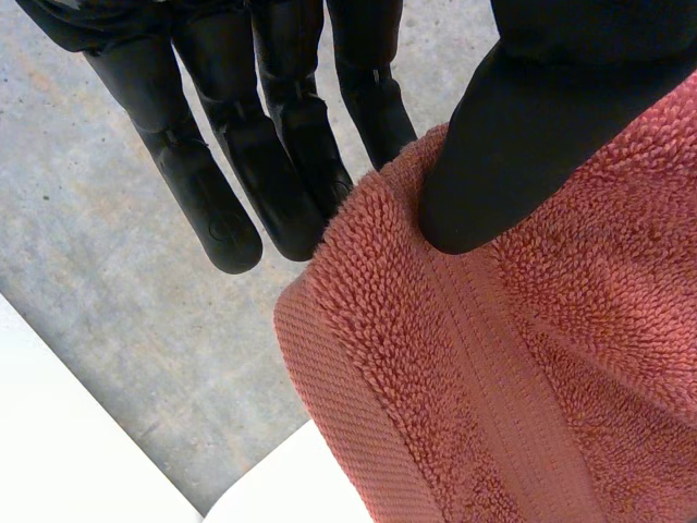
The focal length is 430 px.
Q: Is it more than 40 cm from the camera to the spot at (148, 325)?
A: Yes.
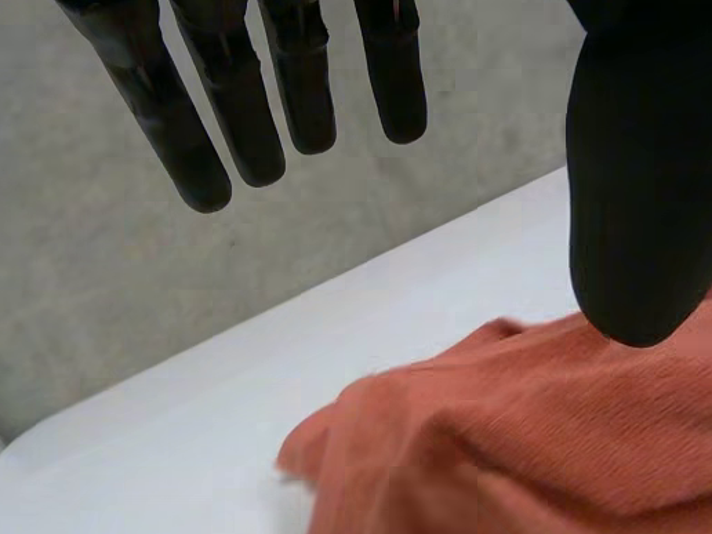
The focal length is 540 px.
Q: Is it more than 70 cm from the camera to the spot at (458, 331)?
A: No.
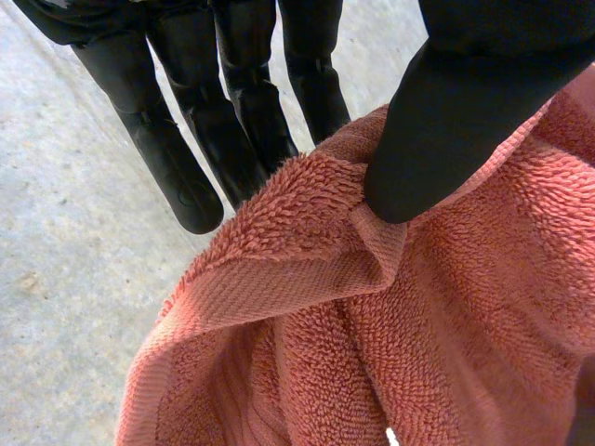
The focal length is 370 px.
Q: Is it more than 200 cm from the camera to the spot at (411, 49)?
A: No.
